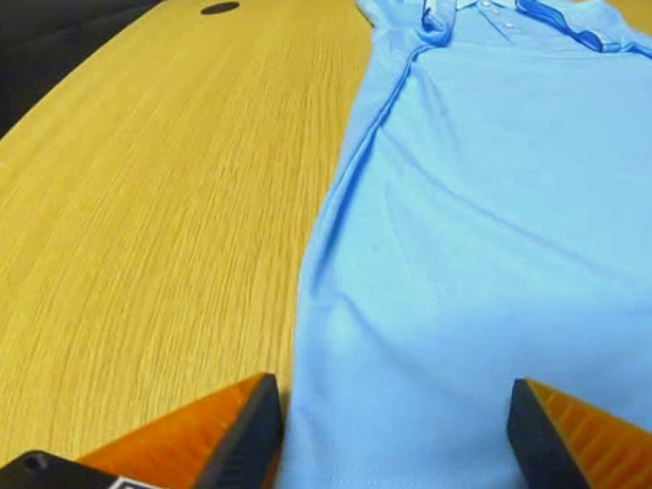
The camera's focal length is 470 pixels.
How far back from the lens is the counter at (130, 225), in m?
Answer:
0.23 metres
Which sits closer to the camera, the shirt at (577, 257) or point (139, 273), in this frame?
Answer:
The shirt at (577, 257)
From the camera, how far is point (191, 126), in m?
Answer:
0.30 metres
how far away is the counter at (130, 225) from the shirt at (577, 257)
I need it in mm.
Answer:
221 millimetres
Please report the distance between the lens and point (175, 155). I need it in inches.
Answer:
11 inches
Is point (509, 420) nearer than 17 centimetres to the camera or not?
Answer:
Yep
